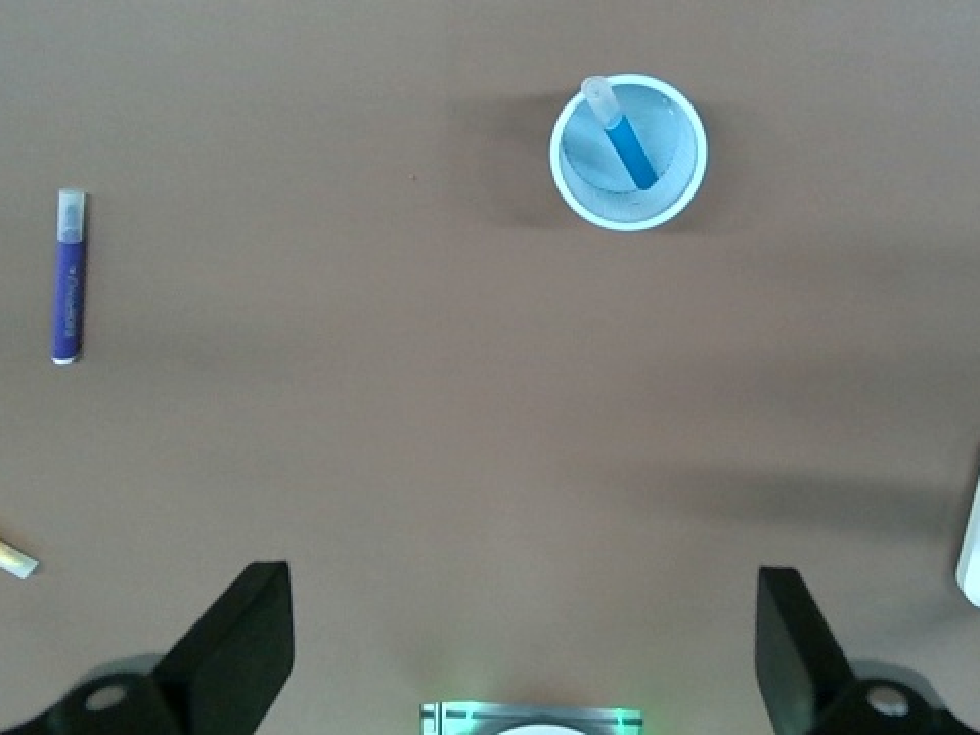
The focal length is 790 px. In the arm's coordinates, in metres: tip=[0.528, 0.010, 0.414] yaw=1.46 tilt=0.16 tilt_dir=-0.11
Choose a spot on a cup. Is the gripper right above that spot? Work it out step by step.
Cup: pixel (670, 183)
Where the gripper would land: (561, 222)
Gap right in the image ≈ 0.071 m
Gap up in the image ≈ 0.033 m
Image right, in the arm's axes = (cos(yaw), sin(yaw)) = (cos(1.46), sin(1.46)) = (0.111, 0.994)
Image up, in the arm's axes = (-sin(yaw), cos(yaw)) = (-0.994, 0.111)
Move = gap right × image right + gap up × image up = 0.071 × (0.111, 0.994) + 0.033 × (-0.994, 0.111) = (-0.025, 0.074) m
Target = tip + move = (0.528, 0.010) + (-0.025, 0.074) = (0.503, 0.084) m
Distance to move = √((-0.025)² + 0.074²) = 0.078 m
Lined up (within 0.02 m)? 0.078 ≥ 0.02, so no
